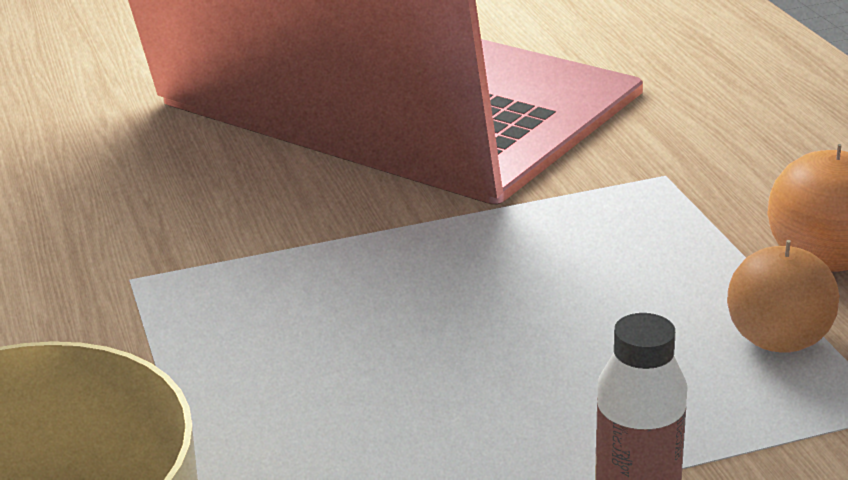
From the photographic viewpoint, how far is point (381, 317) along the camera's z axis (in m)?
0.976

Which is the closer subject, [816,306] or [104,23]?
[816,306]

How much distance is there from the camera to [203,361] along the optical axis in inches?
37.08

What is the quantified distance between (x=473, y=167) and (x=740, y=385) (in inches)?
10.55

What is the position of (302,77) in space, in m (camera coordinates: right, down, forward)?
(-0.088, -0.118, 1.127)

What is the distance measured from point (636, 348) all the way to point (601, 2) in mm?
711

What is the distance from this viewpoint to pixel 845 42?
2.913 meters

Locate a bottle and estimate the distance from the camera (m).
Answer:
[641, 403], 0.760 m

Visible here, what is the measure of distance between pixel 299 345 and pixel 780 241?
12.36 inches

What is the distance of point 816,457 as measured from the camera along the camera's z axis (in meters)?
0.845

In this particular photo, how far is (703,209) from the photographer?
1.080 meters

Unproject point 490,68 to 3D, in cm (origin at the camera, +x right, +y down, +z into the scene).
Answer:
(5.4, -13.9, 126.2)

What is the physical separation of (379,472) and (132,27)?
26.68 inches

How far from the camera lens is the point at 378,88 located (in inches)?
42.73

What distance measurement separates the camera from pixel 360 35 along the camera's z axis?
1.062 m

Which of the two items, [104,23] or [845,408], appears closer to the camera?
[845,408]

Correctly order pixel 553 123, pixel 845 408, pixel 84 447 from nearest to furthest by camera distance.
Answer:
pixel 84 447, pixel 845 408, pixel 553 123

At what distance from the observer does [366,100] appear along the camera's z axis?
1101mm
